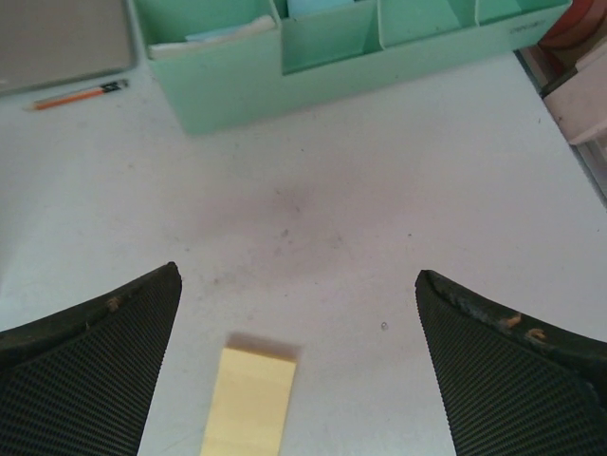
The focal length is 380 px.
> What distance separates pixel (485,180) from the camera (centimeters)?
Approximately 30.6 centimeters
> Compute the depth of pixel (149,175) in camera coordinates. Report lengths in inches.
Approximately 11.7 inches
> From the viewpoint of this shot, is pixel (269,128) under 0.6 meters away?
Yes
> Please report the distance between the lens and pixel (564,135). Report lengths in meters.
Approximately 0.325 meters
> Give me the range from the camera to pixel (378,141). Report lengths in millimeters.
Approximately 312 millimeters
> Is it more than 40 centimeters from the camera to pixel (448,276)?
No
